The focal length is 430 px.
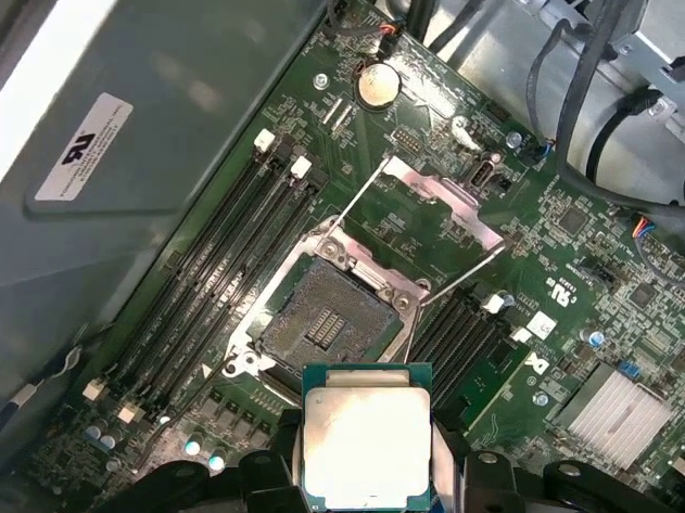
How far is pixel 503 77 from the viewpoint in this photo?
230mm

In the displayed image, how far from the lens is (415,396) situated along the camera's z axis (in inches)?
5.73

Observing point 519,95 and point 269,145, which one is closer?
point 269,145

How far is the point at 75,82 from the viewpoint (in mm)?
86

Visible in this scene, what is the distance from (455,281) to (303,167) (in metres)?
0.098

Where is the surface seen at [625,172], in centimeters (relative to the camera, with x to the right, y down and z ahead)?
(15.8, -4.7, 23.8)

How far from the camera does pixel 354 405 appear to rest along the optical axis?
0.475 feet

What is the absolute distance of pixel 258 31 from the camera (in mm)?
157

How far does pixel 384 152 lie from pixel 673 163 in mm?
166

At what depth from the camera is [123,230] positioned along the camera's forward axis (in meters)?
0.161

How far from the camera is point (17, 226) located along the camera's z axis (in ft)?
0.328

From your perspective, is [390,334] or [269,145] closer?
[269,145]

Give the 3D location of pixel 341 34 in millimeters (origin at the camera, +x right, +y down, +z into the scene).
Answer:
(0, -100, 194)

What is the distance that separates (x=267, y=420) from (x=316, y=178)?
13.3cm

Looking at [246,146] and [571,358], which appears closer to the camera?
[246,146]

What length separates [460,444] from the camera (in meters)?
0.125

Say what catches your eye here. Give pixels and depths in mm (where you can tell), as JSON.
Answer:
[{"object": "thin wire lever", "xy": [457, 280]}, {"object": "cpu", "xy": [367, 445], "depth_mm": 144}, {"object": "round coin battery", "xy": [376, 85], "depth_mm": 208}, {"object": "black socket", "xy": [322, 319], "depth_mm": 224}, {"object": "metal load bracket", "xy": [458, 206]}]

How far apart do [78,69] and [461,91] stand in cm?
17.9
